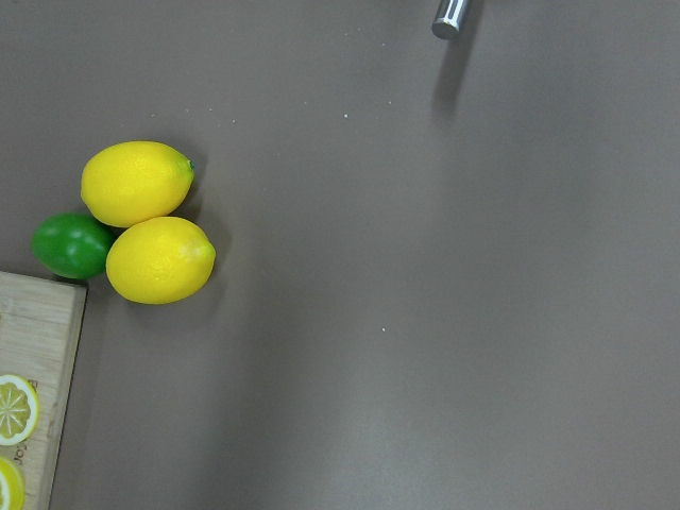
Which of the spot at 77,181 and the spot at 572,466 is at the front, depth-wise? Reply in plain English. Closer: the spot at 572,466
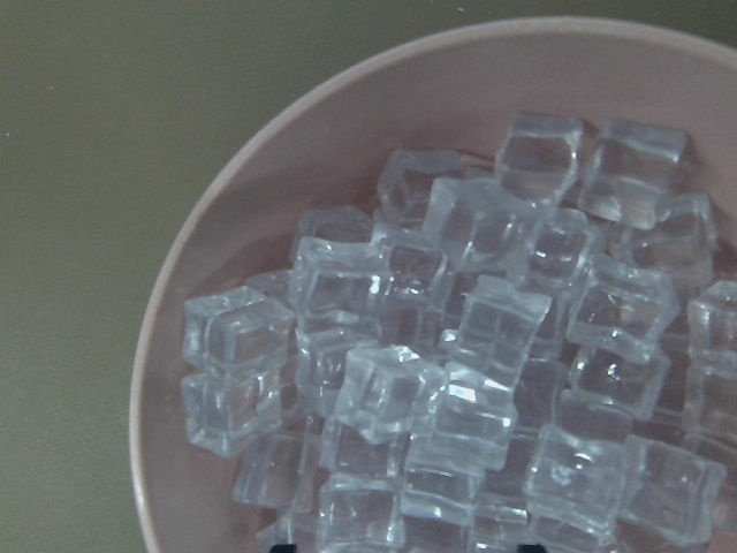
Which of the spot at 113,316 and the spot at 472,429 is at the front, depth-wise? Reply in plain English. Closer: the spot at 472,429
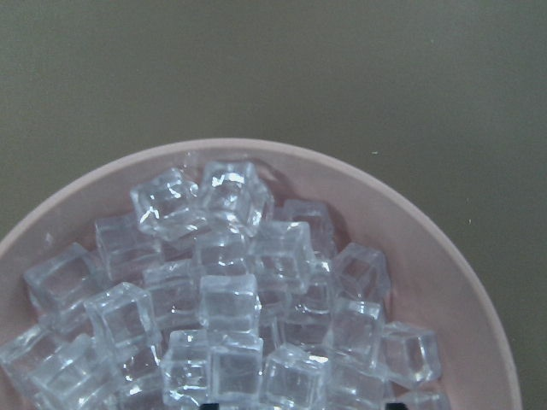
Which of the spot at 151,51 and the spot at 61,261 is at the front, depth-wise? Reply in plain English. Closer: the spot at 61,261
